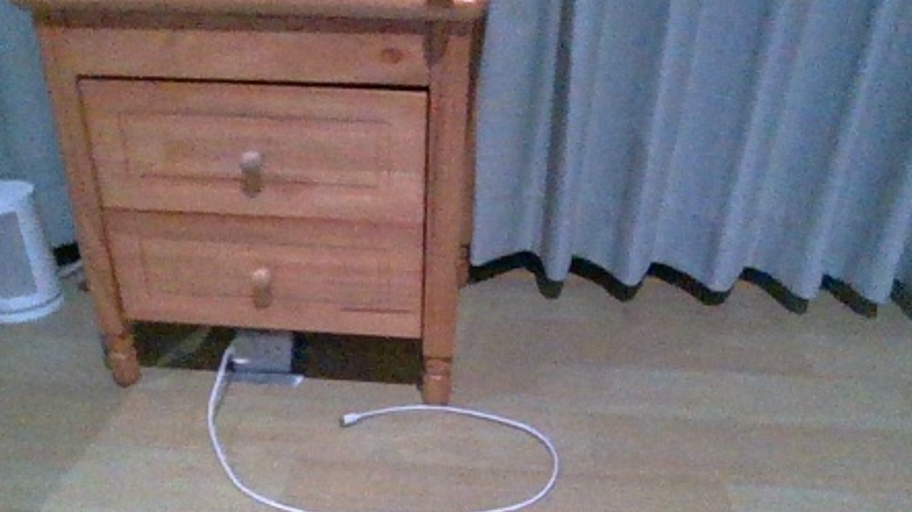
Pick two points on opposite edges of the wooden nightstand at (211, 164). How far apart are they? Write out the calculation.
True size ≈ 44.6 cm
Edges: (65, 156), (471, 180)
Size in pixels = sqrt((471 - 65)^2 + (180 - 156)^2) = 407 px
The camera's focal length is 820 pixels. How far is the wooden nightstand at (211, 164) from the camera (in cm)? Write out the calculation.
Distance from the camera = focal length * true size / size in pixels = 820 * 44.6 / 407 = 89.9 cm
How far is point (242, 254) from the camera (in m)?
0.960
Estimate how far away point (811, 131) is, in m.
1.002
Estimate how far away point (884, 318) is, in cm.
129.9
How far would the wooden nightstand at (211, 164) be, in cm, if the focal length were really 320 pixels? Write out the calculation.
Distance from the camera = focal length * true size / size in pixels = 320 * 44.6 / 407 = 35.1 cm
